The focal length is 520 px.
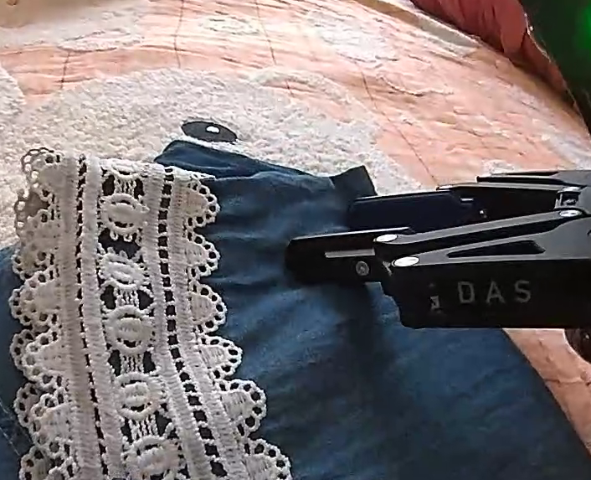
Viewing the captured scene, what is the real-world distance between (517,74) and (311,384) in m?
0.654

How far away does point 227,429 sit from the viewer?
125mm

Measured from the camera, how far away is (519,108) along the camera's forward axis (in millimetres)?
524

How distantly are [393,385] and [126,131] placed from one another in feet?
0.654

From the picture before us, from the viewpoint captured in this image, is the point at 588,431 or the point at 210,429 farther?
the point at 588,431

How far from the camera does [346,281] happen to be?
0.179 metres

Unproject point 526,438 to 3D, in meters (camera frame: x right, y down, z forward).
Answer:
(0.077, 0.060, 0.147)

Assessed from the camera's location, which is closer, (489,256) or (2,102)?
(489,256)

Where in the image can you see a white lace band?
[156,404]

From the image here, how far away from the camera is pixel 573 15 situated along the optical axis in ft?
0.357

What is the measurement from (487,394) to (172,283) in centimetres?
10.9

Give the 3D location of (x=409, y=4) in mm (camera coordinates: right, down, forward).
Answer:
(204, -422, 825)

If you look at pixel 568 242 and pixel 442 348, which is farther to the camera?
pixel 442 348

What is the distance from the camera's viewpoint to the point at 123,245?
6.01 inches

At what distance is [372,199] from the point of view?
0.754ft

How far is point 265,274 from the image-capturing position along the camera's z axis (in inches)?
7.09

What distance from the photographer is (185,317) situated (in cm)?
14.8

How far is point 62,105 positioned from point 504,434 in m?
0.285
